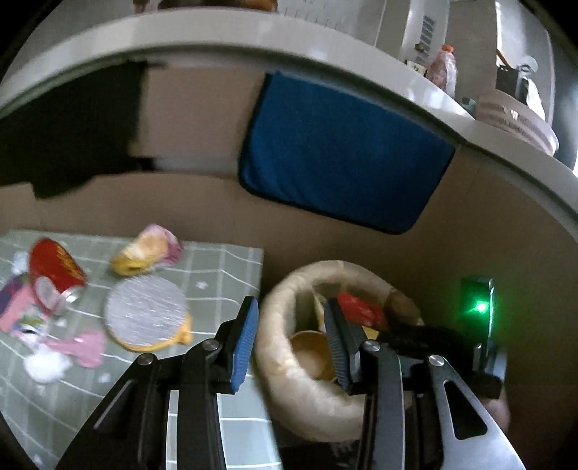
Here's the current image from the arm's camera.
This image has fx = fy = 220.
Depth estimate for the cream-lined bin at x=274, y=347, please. Approximately 21.1 centimeters.
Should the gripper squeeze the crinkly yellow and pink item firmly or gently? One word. Gently
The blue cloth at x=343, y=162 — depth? Approximately 30.8 centimeters.
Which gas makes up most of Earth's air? Nitrogen
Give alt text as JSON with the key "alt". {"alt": "Black gripper fingers in front of a round beige container and a checked surface scattered with small items"}
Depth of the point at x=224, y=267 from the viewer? Approximately 31.1 centimeters.
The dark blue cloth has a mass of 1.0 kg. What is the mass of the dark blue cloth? The dark blue cloth has a mass of 1.0 kg.
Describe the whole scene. Black gripper fingers reach in from the bottom of the view, near a round beige container with several things inside. To the left, a pale checked surface holds various small colourful items. Behind them is a brown panel with a dark blue cloth hanging over it, and a curved white ledge runs along the top.
